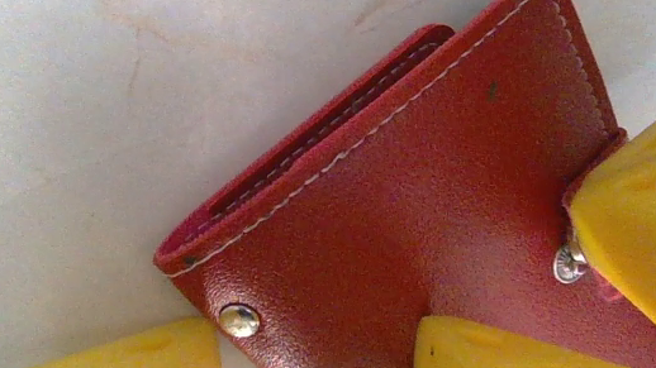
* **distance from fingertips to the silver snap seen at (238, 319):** 2.0cm
